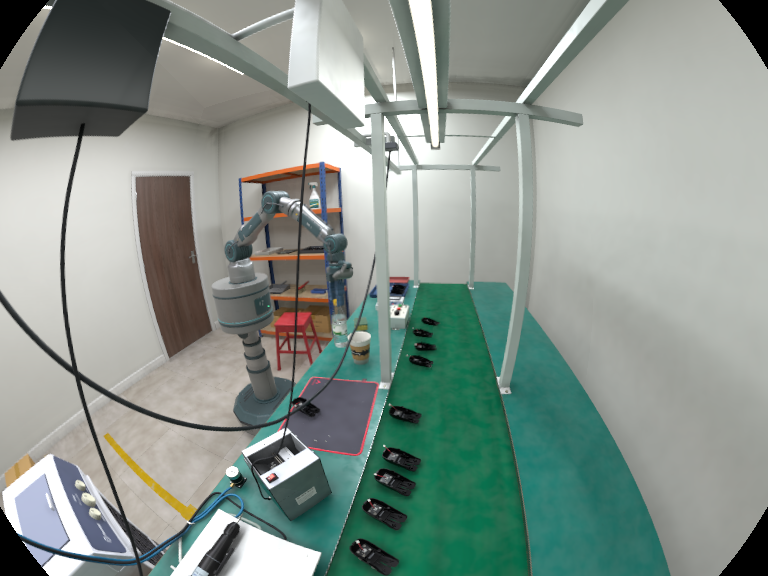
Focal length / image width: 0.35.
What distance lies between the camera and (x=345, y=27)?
237mm

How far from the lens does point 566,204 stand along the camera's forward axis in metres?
1.626

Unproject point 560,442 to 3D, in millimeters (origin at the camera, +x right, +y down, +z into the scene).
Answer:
(490, 429, 537)

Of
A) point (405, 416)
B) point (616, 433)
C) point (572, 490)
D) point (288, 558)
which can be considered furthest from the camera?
point (616, 433)

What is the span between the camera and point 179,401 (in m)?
1.634

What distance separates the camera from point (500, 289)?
1867mm

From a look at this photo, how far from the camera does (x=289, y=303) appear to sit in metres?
3.166

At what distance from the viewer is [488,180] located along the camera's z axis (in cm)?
231.3

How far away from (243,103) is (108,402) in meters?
3.364

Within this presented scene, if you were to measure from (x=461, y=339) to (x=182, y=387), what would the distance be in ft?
7.791

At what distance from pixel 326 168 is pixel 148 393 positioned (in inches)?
110.74

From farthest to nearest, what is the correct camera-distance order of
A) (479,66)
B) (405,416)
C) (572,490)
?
(479,66) > (405,416) > (572,490)

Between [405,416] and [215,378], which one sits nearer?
[405,416]

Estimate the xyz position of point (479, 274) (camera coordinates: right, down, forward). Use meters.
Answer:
(0.977, -0.138, 2.605)

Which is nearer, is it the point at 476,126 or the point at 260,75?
the point at 260,75

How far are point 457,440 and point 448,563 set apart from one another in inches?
14.12

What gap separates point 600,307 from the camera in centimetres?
121.0

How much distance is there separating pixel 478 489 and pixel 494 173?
255.4cm

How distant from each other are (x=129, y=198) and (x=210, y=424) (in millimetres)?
2236

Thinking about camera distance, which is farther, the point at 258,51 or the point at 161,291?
the point at 161,291

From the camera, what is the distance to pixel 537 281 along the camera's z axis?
2.332 metres

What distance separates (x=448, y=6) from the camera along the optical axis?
20.1 cm

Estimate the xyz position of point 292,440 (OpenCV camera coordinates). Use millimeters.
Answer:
(-201, 335, 496)
